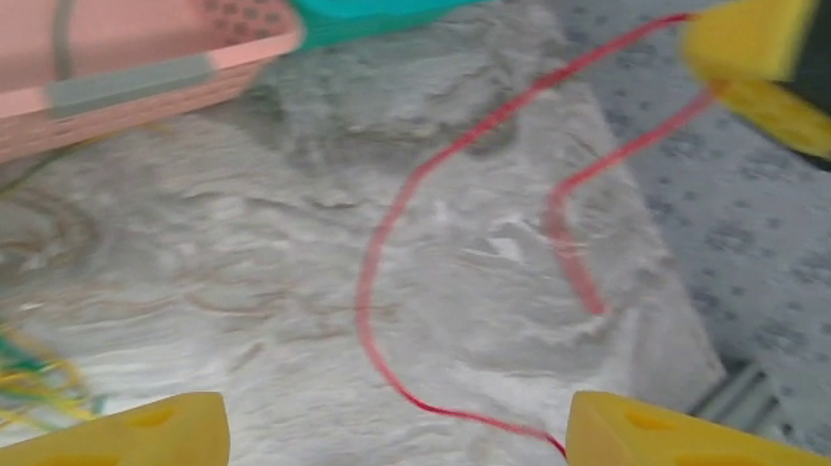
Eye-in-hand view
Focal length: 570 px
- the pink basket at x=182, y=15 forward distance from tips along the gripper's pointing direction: 0.331 metres
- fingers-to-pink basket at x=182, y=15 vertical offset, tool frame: 0.025 metres up
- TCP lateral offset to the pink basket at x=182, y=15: 0.144 metres left
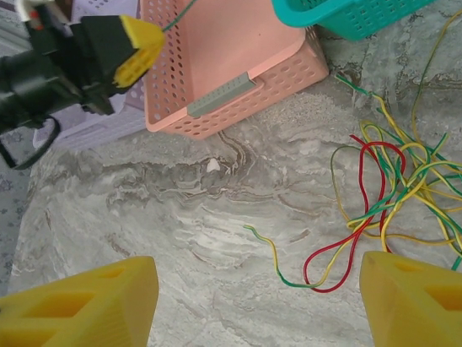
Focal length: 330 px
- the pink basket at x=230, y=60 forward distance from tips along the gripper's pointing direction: 0.383 metres
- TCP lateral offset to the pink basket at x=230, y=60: 0.033 metres left
